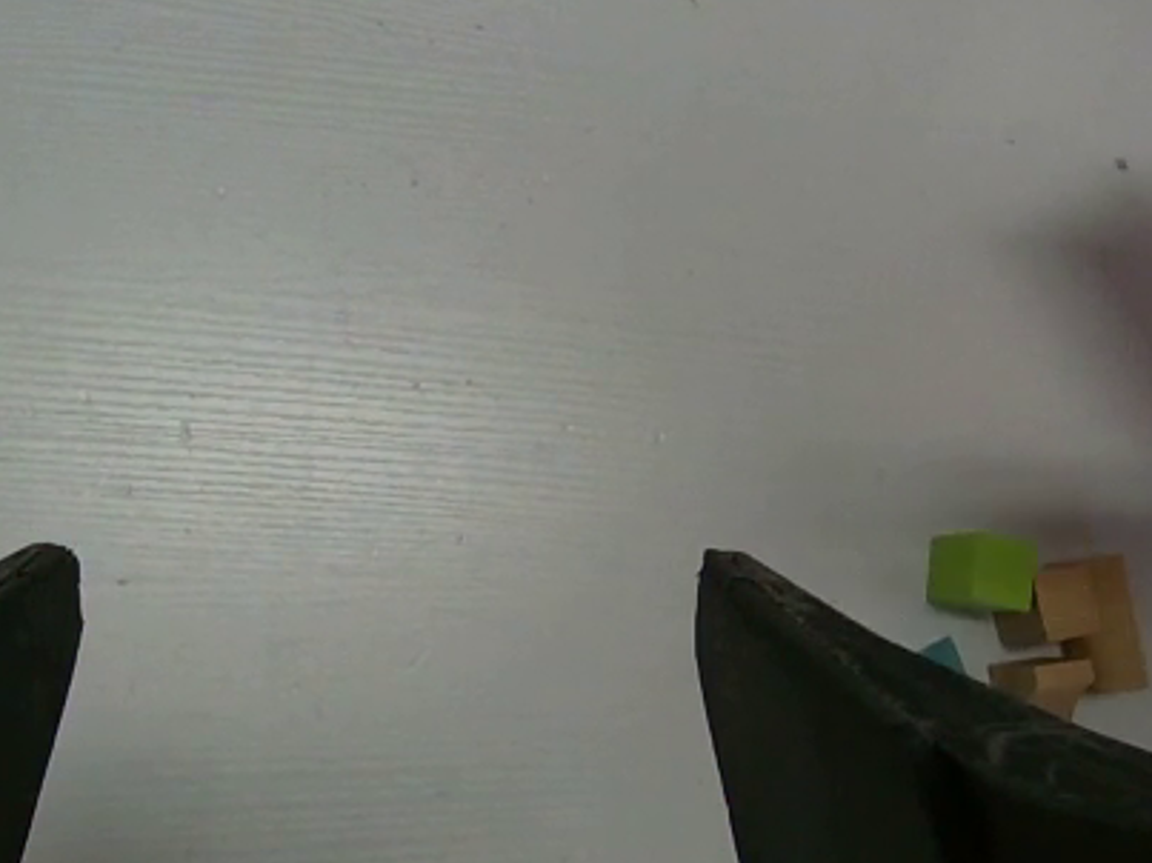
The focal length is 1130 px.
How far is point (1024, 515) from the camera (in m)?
0.436
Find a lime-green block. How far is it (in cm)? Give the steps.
Location: (979, 572)
Endpoints: (979, 613), (985, 533)
Span in pixels = √((985 - 979)² + (613 - 533)²) = 80 px
True span ≈ 2.9 cm
Depth = focal length · true span / span in pixels = 1130 · 2.9 / 80 = 41.0 cm
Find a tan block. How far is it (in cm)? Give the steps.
Location: (1113, 650)
Endpoints: (1087, 562), (1113, 691)
Span in pixels = √((1113 - 1087)² + (691 - 562)²) = 132 px
True span ≈ 4.8 cm
Depth = focal length · true span / span in pixels = 1130 · 4.8 / 132 = 41.1 cm
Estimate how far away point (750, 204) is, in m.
0.429
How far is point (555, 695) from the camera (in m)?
0.382
